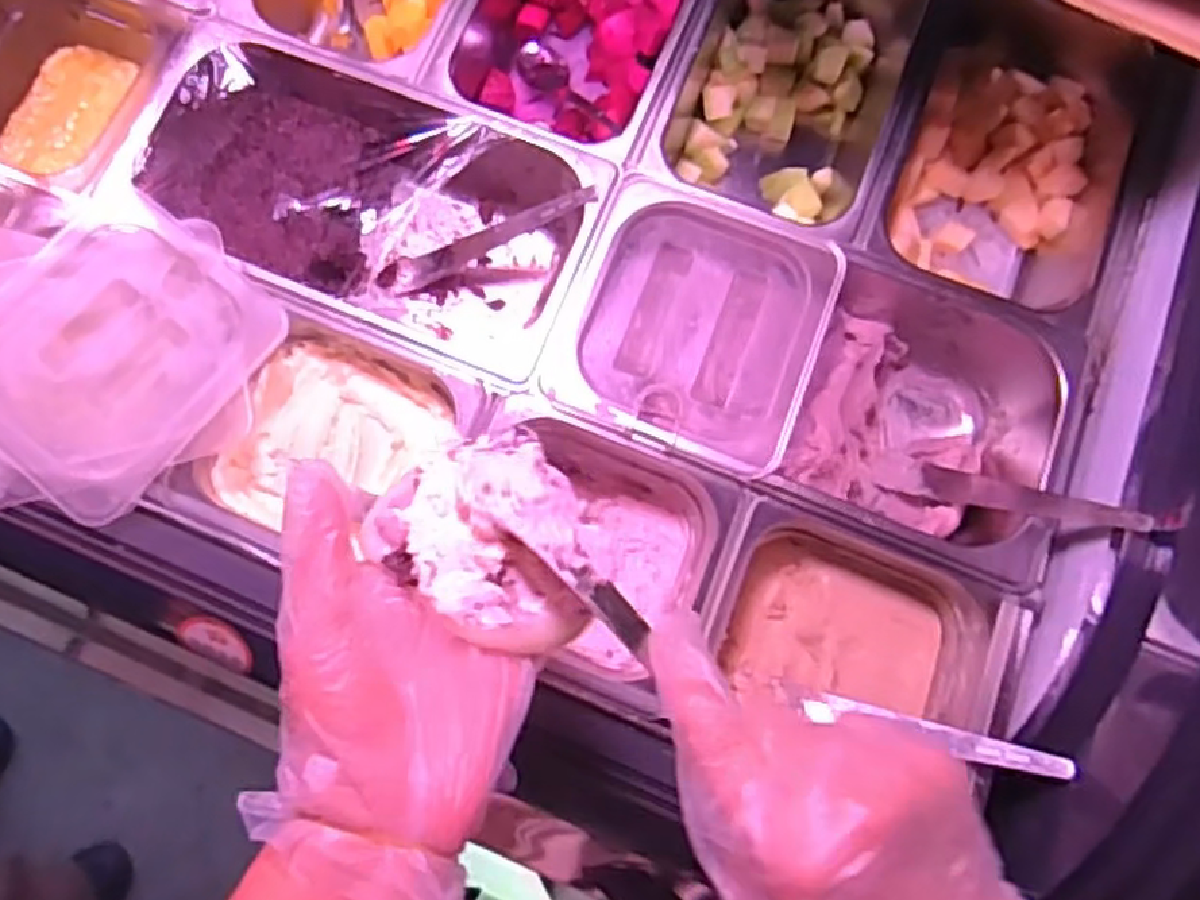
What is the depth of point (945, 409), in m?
0.591
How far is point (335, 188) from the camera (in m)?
0.640
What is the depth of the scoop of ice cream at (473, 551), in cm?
40.2
